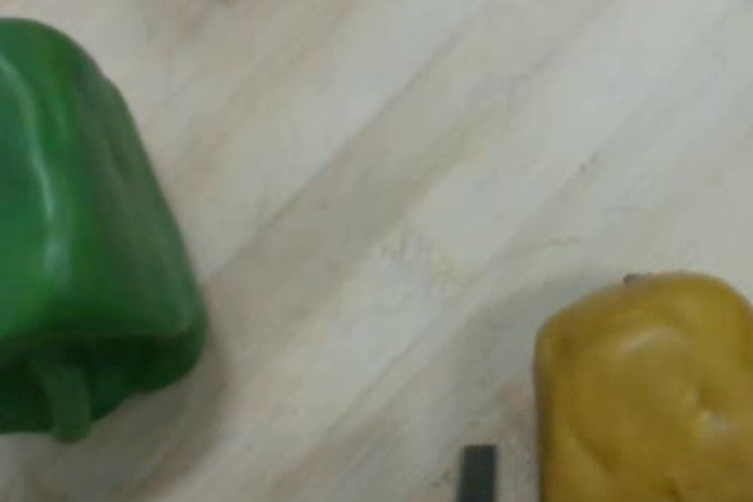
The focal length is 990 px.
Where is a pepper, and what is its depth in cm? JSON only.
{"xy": [73, 264], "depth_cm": 19.3}
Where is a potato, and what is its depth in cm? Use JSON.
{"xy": [673, 445], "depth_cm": 18.2}
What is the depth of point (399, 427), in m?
0.242
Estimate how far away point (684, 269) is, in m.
0.245
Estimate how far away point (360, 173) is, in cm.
25.5
